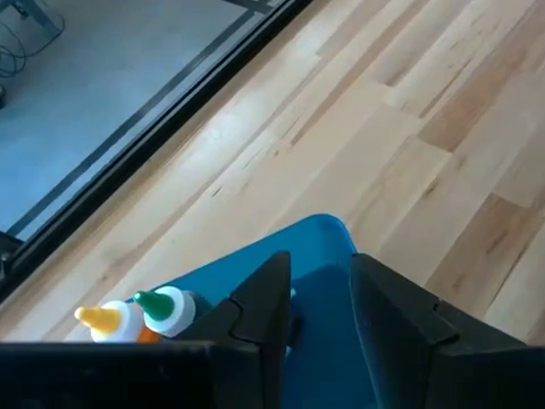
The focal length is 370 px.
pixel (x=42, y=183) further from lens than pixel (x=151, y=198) yes
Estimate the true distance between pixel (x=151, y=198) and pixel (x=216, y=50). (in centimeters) 190.0
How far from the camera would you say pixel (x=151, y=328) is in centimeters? 21.6
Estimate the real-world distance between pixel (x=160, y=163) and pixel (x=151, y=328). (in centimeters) 25.1
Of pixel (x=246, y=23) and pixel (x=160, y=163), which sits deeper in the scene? pixel (x=246, y=23)
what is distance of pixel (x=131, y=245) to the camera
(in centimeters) 38.2
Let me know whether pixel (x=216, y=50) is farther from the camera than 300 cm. no
